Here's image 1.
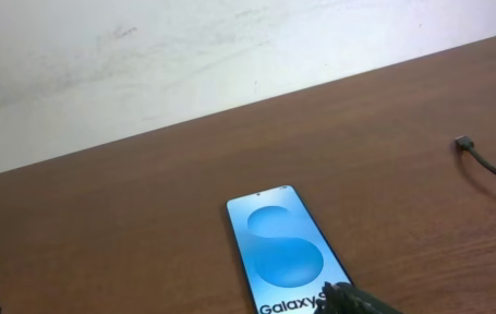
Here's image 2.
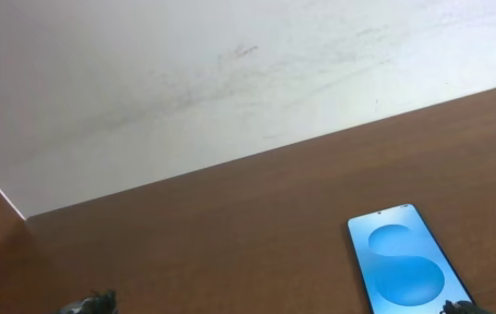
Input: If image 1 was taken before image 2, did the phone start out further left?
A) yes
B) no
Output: A
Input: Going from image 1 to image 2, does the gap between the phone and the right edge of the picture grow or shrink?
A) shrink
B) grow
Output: A
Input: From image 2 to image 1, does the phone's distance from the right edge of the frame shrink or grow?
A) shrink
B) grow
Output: B
